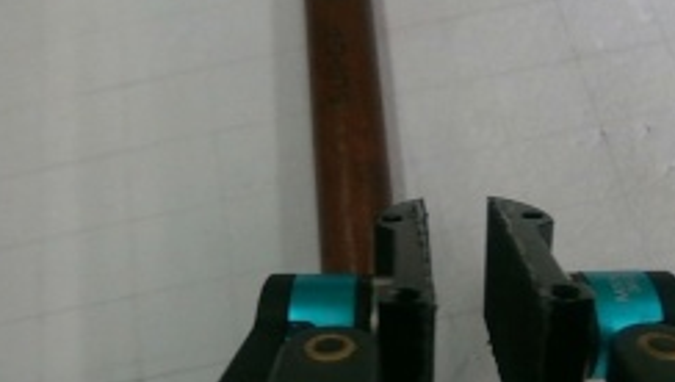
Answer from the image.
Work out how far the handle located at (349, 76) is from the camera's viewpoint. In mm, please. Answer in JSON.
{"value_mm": 146}
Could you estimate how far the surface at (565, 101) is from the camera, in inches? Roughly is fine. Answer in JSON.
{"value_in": 6}
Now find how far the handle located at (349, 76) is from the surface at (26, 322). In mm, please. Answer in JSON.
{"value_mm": 98}
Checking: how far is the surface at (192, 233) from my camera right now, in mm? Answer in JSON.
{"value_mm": 152}
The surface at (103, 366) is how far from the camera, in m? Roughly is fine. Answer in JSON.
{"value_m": 0.14}
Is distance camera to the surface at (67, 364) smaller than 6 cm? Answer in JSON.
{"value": false}
